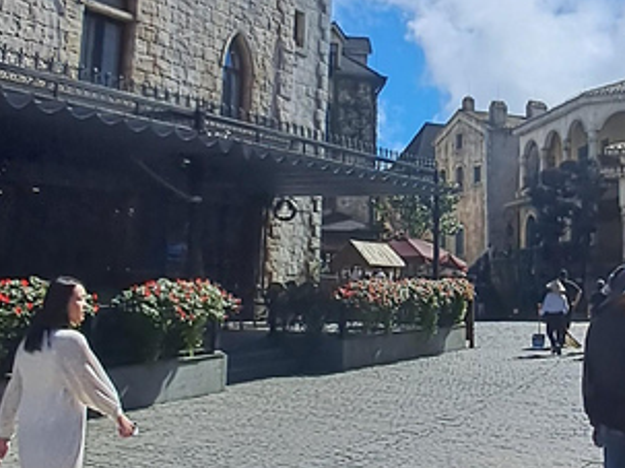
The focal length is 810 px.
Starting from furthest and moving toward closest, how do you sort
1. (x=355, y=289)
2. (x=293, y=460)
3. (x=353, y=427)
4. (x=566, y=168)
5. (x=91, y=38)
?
1. (x=566, y=168)
2. (x=91, y=38)
3. (x=355, y=289)
4. (x=353, y=427)
5. (x=293, y=460)

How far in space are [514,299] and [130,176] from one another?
2322 centimetres

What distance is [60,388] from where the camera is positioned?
4.89 meters

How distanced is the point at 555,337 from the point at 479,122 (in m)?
37.2

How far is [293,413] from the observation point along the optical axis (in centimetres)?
1044

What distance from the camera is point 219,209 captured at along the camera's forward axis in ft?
64.0

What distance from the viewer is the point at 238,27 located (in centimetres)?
2054

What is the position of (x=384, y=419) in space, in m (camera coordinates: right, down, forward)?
(0.91, 2.23, 9.90)

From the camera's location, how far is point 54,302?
16.4 ft

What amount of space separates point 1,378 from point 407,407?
4664 mm

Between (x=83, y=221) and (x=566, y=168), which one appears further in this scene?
(x=566, y=168)

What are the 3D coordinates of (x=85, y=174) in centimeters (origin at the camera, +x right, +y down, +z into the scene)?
(-399, -114, 1608)

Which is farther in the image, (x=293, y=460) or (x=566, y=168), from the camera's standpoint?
(x=566, y=168)

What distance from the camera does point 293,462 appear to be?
25.6 feet

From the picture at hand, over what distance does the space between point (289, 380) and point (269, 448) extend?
194 inches

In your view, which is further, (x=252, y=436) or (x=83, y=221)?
(x=83, y=221)

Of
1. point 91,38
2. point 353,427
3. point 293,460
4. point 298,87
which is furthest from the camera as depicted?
point 298,87

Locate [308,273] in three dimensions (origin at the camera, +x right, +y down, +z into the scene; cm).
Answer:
(1, 100, 2166)

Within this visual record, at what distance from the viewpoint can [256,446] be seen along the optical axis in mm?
8589

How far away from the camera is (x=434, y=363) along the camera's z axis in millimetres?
15541

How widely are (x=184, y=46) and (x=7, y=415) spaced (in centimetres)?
1519

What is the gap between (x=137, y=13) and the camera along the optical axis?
18.1m

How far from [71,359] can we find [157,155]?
10.4 metres
